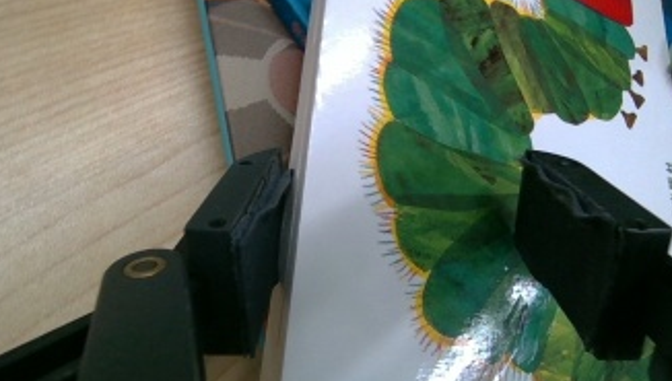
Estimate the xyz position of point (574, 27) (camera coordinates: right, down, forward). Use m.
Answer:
(0.073, -0.050, 0.132)

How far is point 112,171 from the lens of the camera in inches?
4.62

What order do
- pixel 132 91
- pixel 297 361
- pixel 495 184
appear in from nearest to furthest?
pixel 297 361 < pixel 495 184 < pixel 132 91

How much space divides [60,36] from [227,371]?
98 millimetres

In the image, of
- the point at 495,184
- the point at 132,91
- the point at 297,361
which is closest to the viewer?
the point at 297,361

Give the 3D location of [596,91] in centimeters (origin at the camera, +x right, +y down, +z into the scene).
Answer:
(7.7, -2.9, 12.7)

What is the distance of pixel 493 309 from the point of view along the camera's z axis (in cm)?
9.1

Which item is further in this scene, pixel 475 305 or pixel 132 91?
pixel 132 91

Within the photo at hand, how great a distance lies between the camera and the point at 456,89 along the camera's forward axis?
100 mm

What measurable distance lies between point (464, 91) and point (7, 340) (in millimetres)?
117

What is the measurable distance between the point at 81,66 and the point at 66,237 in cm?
4.5

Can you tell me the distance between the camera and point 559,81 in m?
0.120

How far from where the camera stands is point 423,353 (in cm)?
8.4

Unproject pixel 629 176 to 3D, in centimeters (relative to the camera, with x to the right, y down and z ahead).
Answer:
(8.3, -0.4, 12.2)

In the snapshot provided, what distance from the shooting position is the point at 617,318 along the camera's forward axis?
6.7cm

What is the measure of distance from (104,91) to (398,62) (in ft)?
0.257

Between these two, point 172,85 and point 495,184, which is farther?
point 172,85

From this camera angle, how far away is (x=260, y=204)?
0.253 feet

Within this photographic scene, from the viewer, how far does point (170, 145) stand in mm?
123

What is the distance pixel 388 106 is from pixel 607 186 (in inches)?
1.73

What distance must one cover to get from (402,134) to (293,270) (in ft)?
0.117

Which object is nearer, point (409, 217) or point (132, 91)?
point (409, 217)

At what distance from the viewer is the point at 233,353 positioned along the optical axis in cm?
7.3
